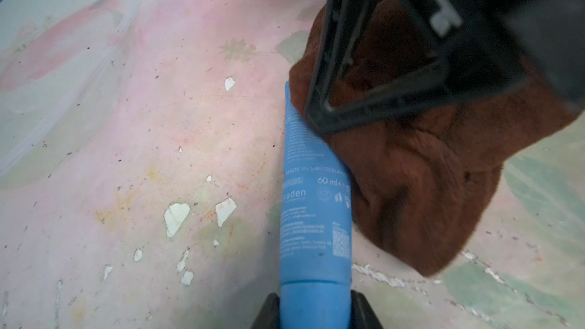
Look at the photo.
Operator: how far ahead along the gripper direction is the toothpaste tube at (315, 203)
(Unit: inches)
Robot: Around 0.4in to go.
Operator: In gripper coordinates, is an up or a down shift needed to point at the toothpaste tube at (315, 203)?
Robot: Shift up.
